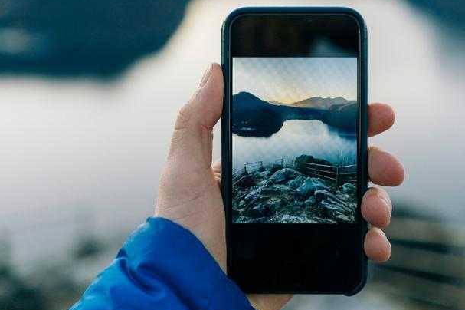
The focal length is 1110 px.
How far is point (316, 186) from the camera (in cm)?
60.7
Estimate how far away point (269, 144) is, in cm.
60.6
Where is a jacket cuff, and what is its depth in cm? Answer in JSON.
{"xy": [195, 282], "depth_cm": 52.7}
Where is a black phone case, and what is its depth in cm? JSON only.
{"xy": [361, 115], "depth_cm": 61.1}
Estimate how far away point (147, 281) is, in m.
0.518
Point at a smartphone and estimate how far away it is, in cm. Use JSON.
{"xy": [293, 148], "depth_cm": 60.6}
